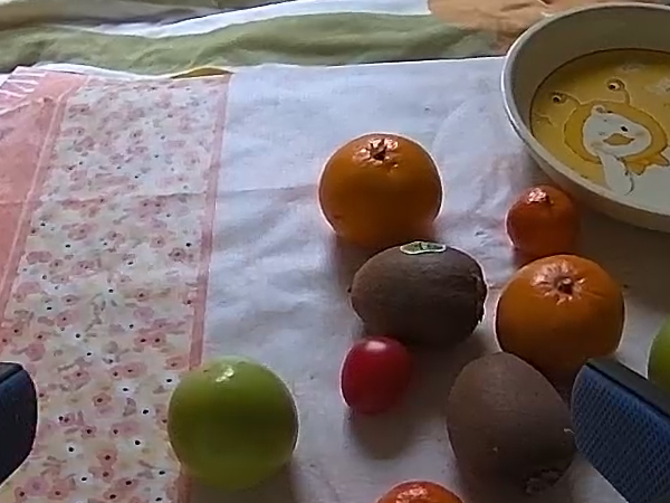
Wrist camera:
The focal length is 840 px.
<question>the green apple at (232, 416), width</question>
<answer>53 mm</answer>
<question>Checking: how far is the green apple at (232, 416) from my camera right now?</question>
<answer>322 mm</answer>
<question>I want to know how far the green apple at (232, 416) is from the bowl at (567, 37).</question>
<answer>339 mm</answer>
